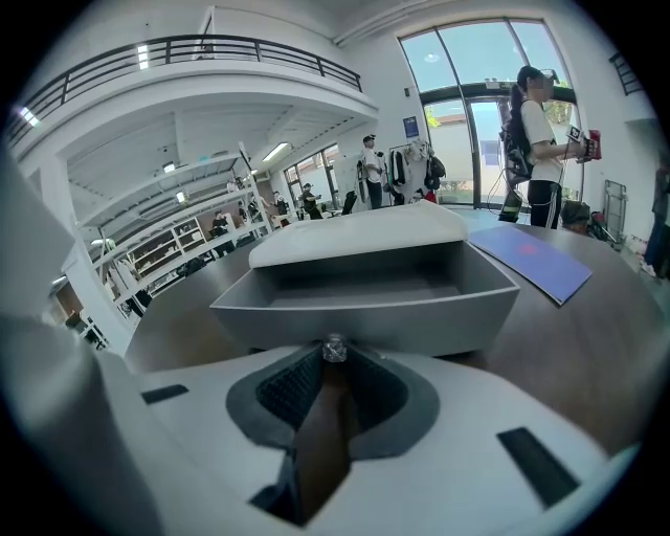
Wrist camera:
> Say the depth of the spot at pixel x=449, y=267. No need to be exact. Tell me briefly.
I'd estimate 16 centimeters.
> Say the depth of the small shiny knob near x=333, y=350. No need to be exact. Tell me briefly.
I'd estimate 10 centimeters.
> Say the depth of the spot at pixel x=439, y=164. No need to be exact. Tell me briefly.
I'd estimate 253 centimeters.
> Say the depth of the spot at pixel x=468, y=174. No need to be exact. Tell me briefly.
I'd estimate 249 centimeters.
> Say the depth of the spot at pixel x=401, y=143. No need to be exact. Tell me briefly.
I'd estimate 292 centimeters.
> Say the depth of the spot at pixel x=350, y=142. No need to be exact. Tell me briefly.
I'd estimate 365 centimeters.
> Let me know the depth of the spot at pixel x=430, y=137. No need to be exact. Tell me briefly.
Maybe 263 centimeters.
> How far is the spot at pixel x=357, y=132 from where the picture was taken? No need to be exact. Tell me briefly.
That's 338 centimeters.
